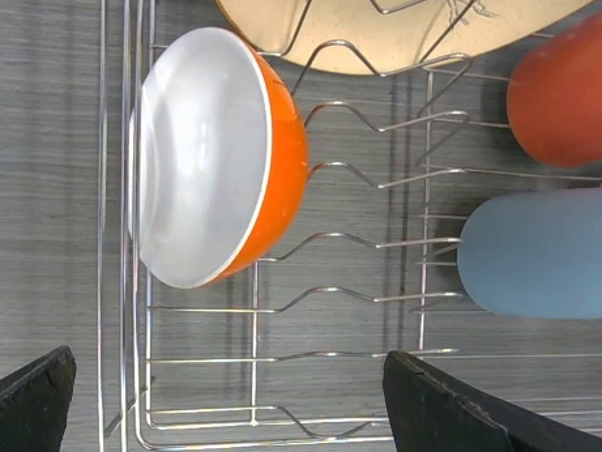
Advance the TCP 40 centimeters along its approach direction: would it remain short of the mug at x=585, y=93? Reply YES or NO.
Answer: NO
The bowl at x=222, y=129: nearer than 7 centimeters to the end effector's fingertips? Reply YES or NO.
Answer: NO
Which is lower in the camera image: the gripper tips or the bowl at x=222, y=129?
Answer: The gripper tips
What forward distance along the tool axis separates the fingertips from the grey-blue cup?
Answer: 9.9 centimeters
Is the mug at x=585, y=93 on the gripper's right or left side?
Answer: Right
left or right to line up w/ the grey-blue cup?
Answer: Right
